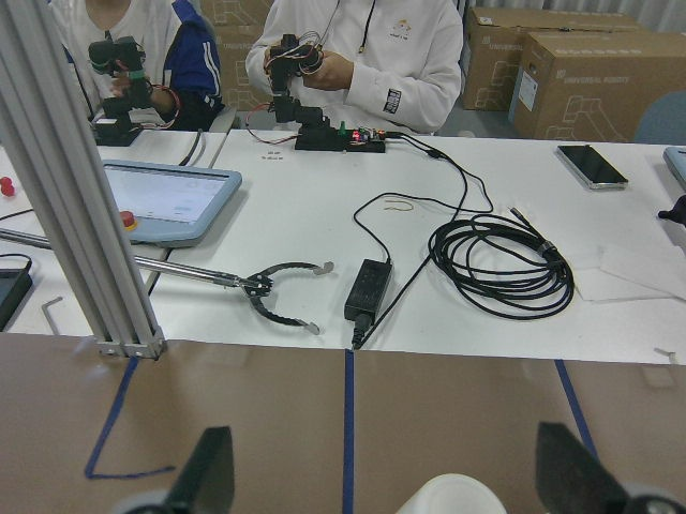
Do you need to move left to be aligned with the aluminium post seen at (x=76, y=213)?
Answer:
yes
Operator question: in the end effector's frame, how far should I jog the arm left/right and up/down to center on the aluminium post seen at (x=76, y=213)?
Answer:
243 mm to the left / 65 mm up
